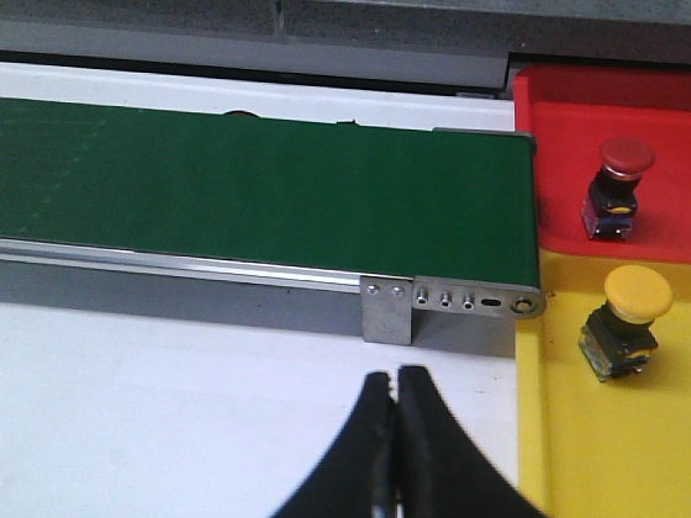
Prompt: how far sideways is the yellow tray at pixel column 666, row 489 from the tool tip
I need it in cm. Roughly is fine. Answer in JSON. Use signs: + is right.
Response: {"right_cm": 15}

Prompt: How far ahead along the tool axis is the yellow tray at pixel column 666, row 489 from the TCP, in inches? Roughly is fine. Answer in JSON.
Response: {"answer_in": 7}

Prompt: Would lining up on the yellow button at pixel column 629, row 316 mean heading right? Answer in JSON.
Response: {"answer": true}

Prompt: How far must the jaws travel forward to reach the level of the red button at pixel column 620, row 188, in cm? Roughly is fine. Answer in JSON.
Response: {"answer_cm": 33}

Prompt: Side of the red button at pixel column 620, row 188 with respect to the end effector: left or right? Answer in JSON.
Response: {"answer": "right"}

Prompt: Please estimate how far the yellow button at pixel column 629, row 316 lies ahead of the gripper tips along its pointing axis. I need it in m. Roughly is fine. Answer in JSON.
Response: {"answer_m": 0.21}

